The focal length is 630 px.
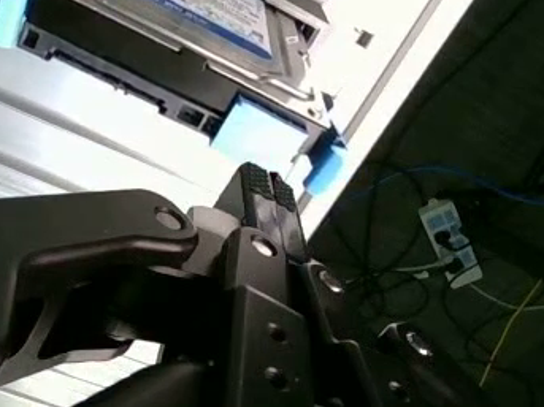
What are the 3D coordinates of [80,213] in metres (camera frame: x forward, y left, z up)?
(0.101, 0.032, -0.002)

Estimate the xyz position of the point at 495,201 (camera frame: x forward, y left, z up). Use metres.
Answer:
(1.377, -0.471, 0.001)

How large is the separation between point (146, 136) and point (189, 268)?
0.275 m

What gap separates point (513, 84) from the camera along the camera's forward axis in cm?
126.0

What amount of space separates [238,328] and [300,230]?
0.210 feet

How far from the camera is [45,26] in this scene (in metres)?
0.187

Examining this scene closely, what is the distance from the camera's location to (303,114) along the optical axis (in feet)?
0.684

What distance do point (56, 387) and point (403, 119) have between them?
3.178ft

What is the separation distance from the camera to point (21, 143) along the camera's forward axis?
1.222ft

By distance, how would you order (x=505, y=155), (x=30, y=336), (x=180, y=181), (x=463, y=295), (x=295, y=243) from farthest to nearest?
(x=463, y=295) → (x=505, y=155) → (x=180, y=181) → (x=295, y=243) → (x=30, y=336)

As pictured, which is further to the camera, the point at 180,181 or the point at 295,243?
the point at 180,181

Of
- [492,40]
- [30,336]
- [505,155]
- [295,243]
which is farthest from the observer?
[505,155]

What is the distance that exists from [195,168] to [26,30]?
0.206 meters

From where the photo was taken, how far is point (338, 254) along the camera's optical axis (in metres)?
1.444

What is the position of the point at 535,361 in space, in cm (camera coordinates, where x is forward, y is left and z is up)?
(160.6, -65.9, -40.1)

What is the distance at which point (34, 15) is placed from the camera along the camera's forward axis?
0.185m

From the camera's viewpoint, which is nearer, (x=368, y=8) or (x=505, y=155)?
(x=368, y=8)

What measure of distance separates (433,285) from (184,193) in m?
1.181

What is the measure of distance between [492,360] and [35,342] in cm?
165.9

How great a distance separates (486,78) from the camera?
49.31 inches

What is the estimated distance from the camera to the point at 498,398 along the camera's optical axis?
166.4 cm

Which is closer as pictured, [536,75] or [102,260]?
[102,260]

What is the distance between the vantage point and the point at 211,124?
0.209 m
